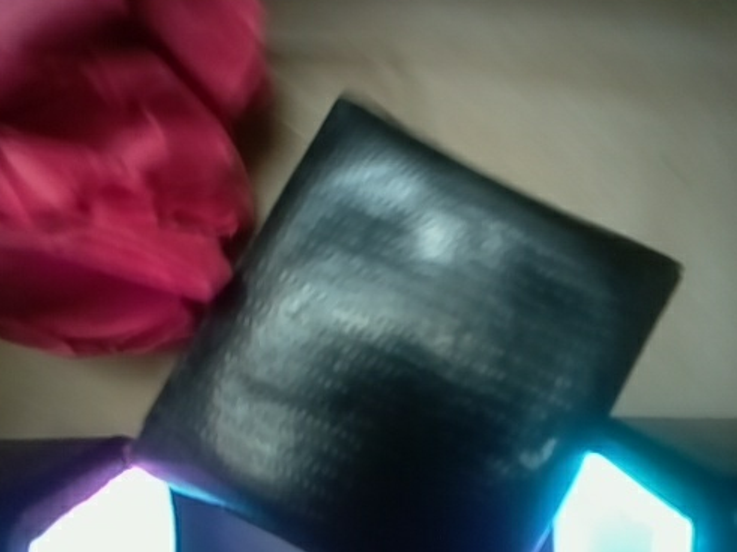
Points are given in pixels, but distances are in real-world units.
<question>Distance from the spot at <569, 42> to the spot at <33, 353>?</question>
<answer>100mm.</answer>
<question>how far away is the spot at <400, 75> from the spot at <538, 47></question>
<answer>22mm.</answer>
<question>Quick sanity check: the spot at <400, 75> more than 100mm out from the camera?</question>
<answer>No.</answer>
<question>Could you estimate how far the spot at <703, 392> is from the camera?</question>
<answer>68mm.</answer>
